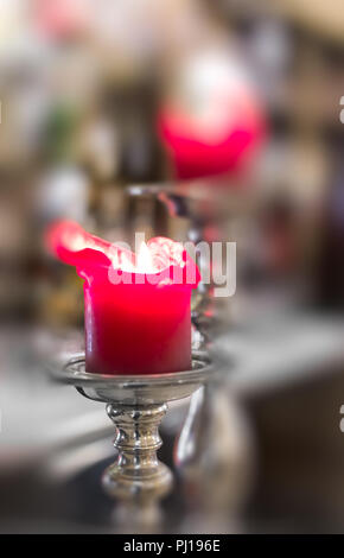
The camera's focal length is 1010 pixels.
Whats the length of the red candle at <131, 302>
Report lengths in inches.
4.7
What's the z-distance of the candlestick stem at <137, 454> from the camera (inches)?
27.4
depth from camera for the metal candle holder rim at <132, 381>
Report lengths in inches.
25.1
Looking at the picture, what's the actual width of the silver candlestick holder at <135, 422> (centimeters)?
10.2
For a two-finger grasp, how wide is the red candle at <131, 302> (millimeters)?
84
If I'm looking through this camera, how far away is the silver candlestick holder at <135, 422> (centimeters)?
68.6
